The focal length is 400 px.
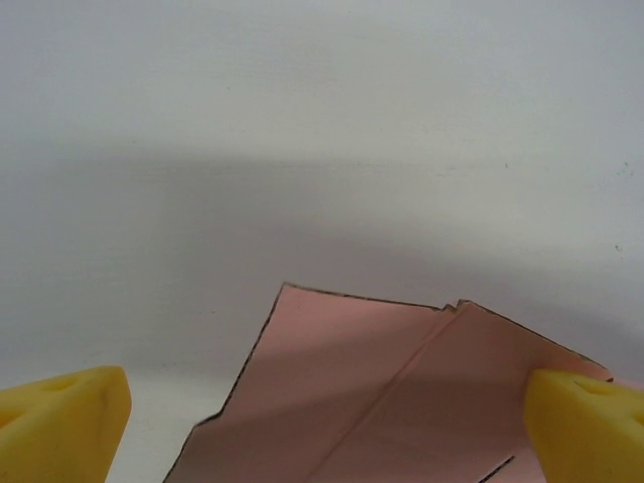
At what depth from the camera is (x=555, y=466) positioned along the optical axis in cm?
8.1

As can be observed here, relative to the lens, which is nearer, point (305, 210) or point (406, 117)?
point (305, 210)

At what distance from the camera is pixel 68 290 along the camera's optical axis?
0.183 m

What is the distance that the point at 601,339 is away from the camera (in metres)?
0.245

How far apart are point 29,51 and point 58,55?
1.4 centimetres

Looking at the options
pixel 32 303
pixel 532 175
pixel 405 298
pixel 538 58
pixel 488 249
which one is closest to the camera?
pixel 32 303

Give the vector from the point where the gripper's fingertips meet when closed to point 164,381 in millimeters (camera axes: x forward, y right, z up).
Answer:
(88, -73, -30)

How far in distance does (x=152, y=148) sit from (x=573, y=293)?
0.269 metres

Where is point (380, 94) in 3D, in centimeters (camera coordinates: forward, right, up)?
(26.1, 4.1, 9.8)

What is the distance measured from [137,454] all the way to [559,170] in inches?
12.18

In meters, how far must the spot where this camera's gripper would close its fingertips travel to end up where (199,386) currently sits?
0.113

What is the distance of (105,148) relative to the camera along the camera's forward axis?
0.680ft

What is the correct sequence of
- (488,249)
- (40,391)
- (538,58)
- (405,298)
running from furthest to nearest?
(538,58) → (488,249) → (405,298) → (40,391)

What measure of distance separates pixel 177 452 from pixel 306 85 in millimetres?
214

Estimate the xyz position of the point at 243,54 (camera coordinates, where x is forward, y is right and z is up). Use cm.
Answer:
(24.5, -4.7, 11.6)

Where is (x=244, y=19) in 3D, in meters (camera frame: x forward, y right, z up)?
(0.253, -0.048, 0.144)

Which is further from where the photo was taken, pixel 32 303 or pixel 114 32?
pixel 114 32

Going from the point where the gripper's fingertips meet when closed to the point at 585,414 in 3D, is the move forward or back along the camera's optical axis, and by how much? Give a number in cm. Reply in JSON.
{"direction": "back", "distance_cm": 2.2}

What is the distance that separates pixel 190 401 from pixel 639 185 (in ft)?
1.120

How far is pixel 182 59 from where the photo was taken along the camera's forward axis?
23.4cm

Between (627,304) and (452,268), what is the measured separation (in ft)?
0.422

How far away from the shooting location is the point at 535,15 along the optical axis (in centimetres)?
32.4

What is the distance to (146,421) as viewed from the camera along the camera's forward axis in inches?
6.88

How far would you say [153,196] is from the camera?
206mm

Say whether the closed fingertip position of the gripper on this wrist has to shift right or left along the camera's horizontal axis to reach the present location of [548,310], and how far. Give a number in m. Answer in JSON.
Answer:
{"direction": "right", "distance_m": 0.140}

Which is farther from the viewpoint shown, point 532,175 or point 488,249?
point 532,175

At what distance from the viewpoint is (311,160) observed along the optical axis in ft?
0.768
